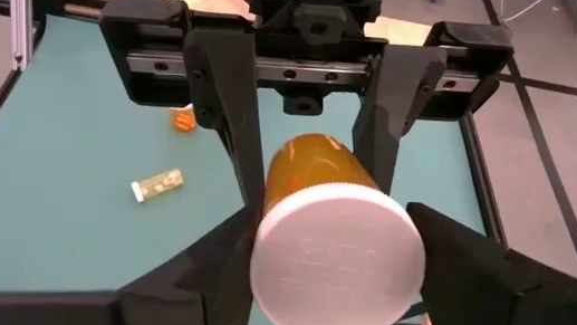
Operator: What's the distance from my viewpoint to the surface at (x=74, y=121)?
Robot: 20.4 in
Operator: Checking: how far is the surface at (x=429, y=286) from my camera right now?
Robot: 3.5 in
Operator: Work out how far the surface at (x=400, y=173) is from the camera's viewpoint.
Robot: 22.5 in
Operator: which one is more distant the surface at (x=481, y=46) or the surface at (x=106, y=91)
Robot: the surface at (x=106, y=91)
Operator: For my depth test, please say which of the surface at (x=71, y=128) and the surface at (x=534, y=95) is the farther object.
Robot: the surface at (x=534, y=95)
